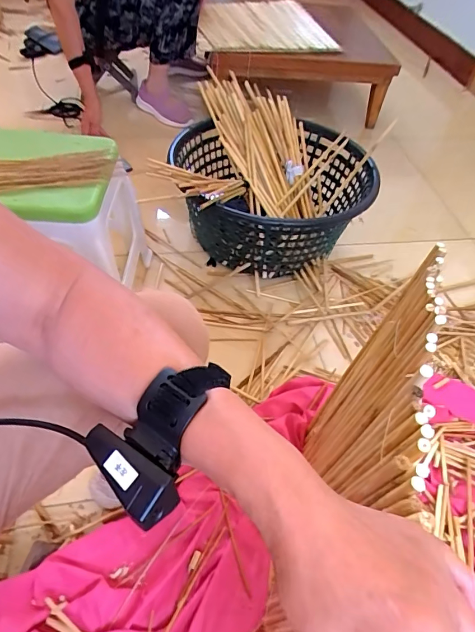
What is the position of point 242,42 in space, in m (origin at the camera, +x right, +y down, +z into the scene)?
(0.015, -0.861, 1.297)

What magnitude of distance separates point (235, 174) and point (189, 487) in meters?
0.81

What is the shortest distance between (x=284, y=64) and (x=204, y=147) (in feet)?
1.92

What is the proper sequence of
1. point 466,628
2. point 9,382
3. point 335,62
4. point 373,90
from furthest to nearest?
point 373,90
point 335,62
point 9,382
point 466,628

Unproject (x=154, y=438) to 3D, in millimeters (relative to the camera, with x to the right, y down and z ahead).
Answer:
(-53, 79, 264)

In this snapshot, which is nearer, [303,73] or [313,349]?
[313,349]

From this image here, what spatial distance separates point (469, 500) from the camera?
0.74 metres

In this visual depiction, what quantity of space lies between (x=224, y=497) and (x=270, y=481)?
0.52 metres

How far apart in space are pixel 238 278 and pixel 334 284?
263 mm

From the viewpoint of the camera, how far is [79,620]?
1.865ft

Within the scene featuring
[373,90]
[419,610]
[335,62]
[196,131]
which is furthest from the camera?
[373,90]

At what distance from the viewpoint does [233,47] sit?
1346 mm

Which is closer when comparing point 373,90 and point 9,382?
point 9,382

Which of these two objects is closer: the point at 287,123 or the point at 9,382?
the point at 9,382

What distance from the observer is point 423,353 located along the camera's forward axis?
1.095 ft

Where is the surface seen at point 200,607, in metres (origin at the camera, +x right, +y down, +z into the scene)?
(-0.054, 0.425, 0.603)

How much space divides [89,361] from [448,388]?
2.657 ft

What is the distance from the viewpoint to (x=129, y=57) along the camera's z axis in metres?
1.68

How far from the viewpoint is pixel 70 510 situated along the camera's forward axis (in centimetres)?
67.4

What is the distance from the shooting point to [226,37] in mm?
1359

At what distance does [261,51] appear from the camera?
1392 millimetres

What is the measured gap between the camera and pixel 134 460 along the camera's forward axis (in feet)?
0.83

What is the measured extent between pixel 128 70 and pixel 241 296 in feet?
4.01
